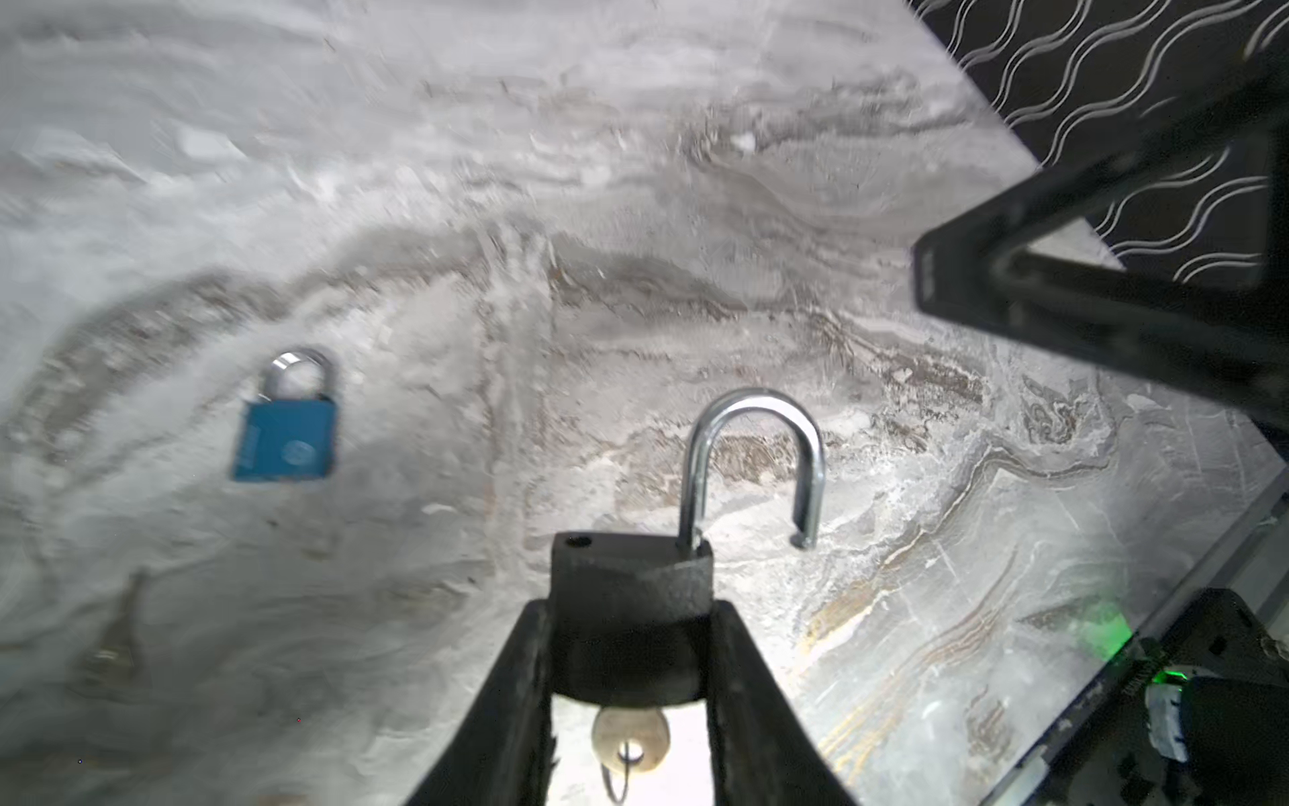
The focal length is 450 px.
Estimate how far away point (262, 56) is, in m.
0.296
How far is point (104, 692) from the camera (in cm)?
17.8
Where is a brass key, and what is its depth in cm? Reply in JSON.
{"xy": [630, 739], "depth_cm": 8.9}
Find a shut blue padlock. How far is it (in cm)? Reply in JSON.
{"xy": [286, 435], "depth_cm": 21.0}
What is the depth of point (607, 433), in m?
0.255
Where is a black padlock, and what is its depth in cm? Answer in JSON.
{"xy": [628, 579], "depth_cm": 8.5}
